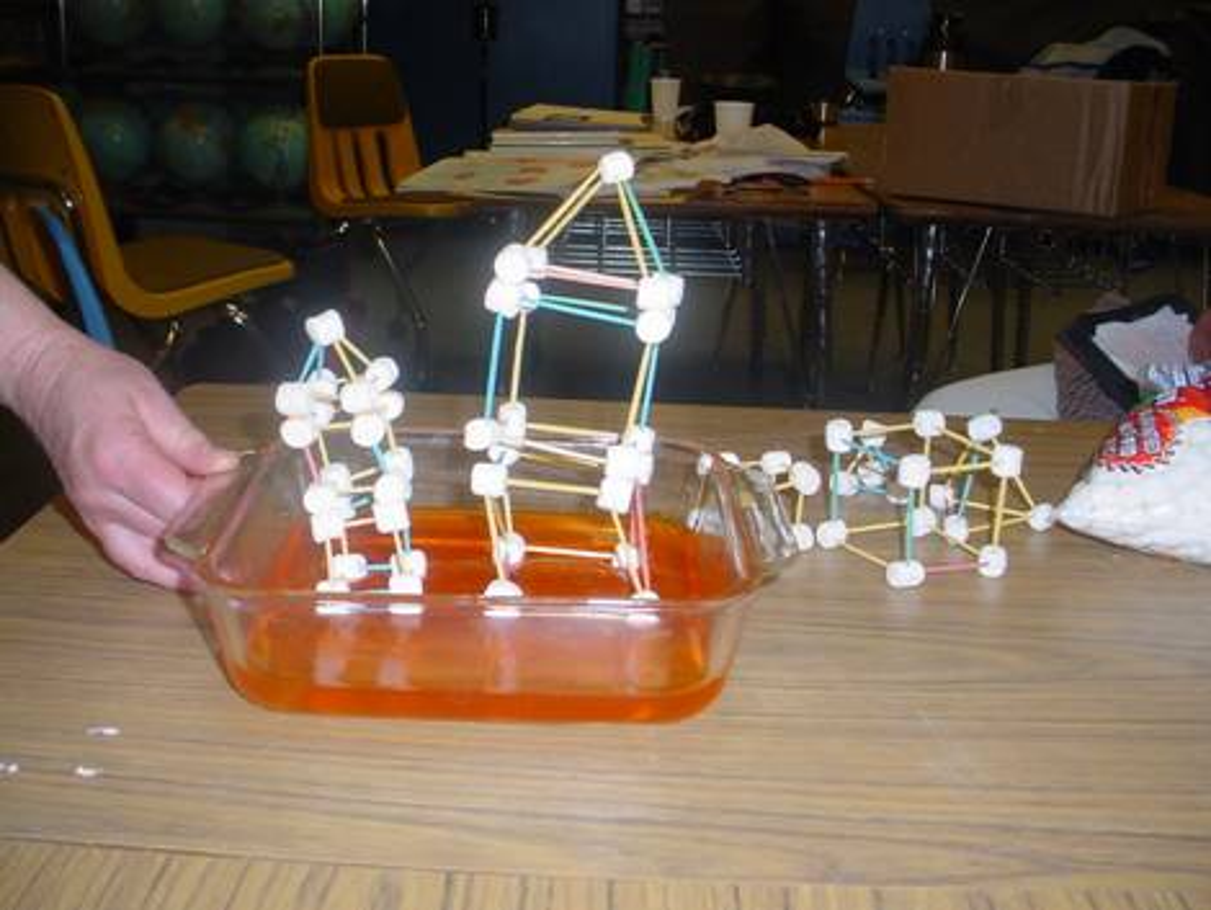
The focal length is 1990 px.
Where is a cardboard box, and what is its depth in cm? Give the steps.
Location: (1029, 140)
Edge pixels: (887, 132), (1168, 148)
Size in pixels = sqrt((1168 - 887)**2 + (148 - 132)**2) = 281 px
Real size ~ 50.2 cm
Depth = focal length * real size / size in pixels = 1990 * 50.2 / 281 = 355.5 cm
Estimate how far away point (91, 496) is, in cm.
169.7
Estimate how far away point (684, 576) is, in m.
1.620
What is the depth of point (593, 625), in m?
1.453
